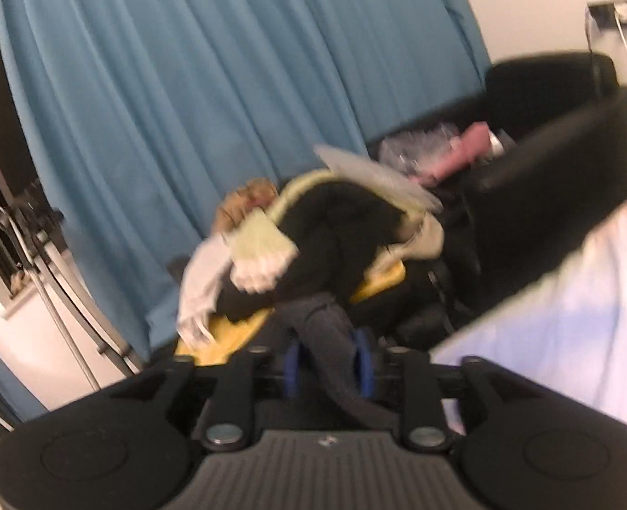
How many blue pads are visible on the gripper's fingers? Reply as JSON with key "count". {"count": 2}
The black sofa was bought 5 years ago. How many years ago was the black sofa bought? The black sofa was bought 5 years ago.
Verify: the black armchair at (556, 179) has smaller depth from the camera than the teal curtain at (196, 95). yep
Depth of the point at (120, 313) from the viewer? 98.1 centimetres
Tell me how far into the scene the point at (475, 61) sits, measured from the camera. 111.3 centimetres
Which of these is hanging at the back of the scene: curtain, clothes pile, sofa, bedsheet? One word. Curtain
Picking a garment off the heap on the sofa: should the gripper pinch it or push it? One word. Pinch
